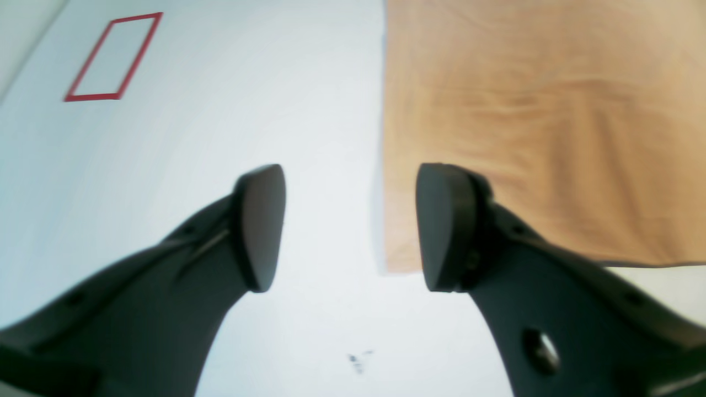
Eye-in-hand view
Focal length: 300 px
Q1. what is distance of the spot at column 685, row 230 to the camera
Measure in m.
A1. about 0.212 m

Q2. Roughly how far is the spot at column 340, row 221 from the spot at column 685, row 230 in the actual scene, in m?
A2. about 0.254 m

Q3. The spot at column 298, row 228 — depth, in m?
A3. about 0.253 m

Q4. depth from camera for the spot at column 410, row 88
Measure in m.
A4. about 0.299 m

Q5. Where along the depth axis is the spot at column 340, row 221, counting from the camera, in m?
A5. about 0.250 m

